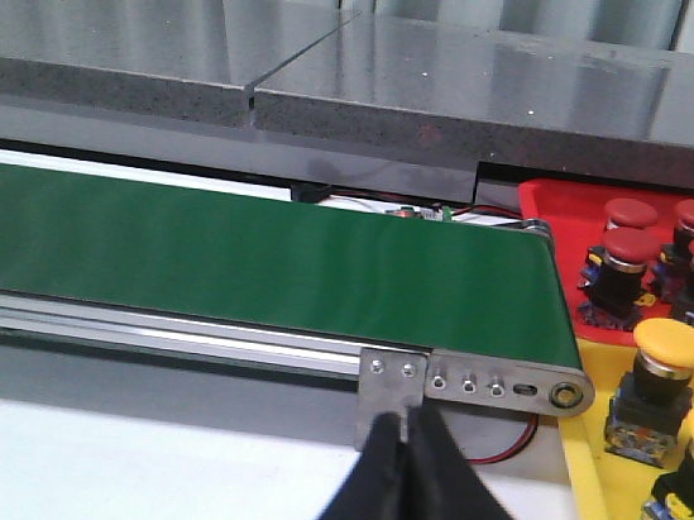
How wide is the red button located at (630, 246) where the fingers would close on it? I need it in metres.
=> 0.035
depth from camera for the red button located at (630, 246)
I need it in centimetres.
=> 40.1
